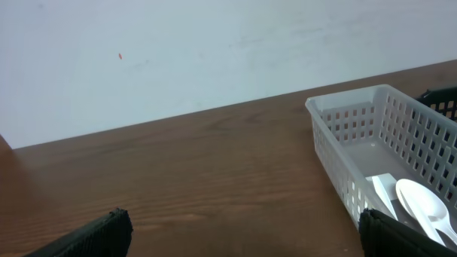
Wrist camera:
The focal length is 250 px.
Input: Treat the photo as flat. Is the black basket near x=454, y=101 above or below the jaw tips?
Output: In the photo, the black basket near x=454, y=101 is above the jaw tips.
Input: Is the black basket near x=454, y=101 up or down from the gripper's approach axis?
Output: In the gripper's own frame, the vertical direction toward the black basket near x=454, y=101 is down.
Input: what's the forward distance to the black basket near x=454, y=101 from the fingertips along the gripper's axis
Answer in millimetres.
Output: 254 millimetres more.
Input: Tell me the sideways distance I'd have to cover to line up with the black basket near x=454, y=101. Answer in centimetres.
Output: Roughly 29.5 centimetres right for the black basket near x=454, y=101.
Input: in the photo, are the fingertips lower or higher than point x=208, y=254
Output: In the photo, the fingertips appear higher than point x=208, y=254.
